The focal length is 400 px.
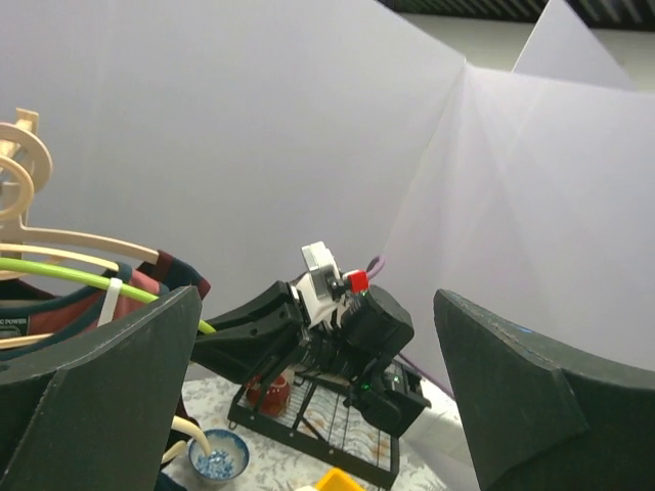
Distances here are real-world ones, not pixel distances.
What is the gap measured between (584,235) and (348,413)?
0.719 m

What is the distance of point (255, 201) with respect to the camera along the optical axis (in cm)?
92.6

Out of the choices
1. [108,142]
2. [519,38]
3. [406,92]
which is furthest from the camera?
[519,38]

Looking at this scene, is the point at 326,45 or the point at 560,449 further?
the point at 326,45

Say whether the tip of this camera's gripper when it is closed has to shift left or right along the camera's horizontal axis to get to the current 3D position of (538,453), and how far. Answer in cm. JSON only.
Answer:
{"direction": "right", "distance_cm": 4.5}

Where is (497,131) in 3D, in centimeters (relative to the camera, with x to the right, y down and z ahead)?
(42.6, -28.1, 95.1)

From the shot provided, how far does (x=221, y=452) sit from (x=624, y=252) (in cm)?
88.2

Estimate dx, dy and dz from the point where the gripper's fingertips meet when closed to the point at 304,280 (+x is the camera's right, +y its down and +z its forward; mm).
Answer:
(-14, 14, 260)

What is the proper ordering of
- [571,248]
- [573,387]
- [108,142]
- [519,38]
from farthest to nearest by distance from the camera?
[519,38]
[571,248]
[108,142]
[573,387]

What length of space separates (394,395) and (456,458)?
0.392ft

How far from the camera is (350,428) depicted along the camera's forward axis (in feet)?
3.410

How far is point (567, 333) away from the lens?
2.658ft

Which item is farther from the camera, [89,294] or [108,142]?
[108,142]

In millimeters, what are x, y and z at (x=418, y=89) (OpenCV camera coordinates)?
(252, -408, 1020)

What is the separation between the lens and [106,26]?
631 millimetres

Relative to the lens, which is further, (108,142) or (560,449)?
(108,142)

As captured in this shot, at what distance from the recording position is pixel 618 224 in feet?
2.457

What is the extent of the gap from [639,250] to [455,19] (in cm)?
416.2

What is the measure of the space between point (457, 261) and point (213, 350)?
787 mm

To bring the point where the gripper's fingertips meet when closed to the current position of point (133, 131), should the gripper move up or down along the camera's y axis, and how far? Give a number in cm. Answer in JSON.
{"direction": "up", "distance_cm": 23.1}

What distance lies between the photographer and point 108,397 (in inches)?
3.42

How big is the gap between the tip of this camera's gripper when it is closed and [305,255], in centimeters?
24.2

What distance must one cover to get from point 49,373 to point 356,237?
1099 millimetres

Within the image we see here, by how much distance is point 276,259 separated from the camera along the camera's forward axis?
1.036 meters

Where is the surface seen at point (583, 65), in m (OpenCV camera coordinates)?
(0.883, -0.612, 1.323)

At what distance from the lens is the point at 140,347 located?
0.334 ft

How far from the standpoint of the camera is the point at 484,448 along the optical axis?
10.5 centimetres
